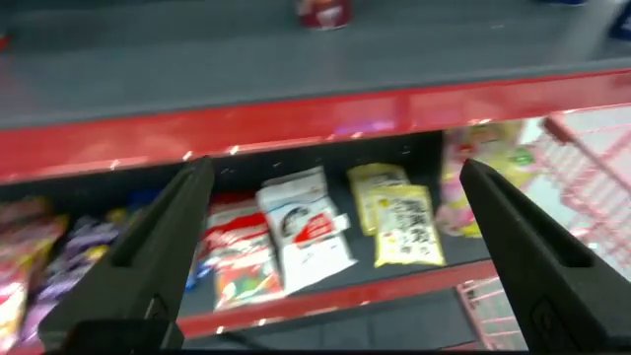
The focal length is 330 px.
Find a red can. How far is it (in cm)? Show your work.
Location: (333, 16)
Opposite edges: (298, 14), (350, 14)
Size in pixels = 350 - 298 = 52 px
Physical size ~ 6.4 cm
Depth = focal length * physical size / size in pixels = 330 * 6.4 / 52 = 40.6 cm
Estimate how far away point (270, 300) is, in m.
0.584
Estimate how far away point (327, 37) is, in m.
0.377
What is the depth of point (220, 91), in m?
0.298
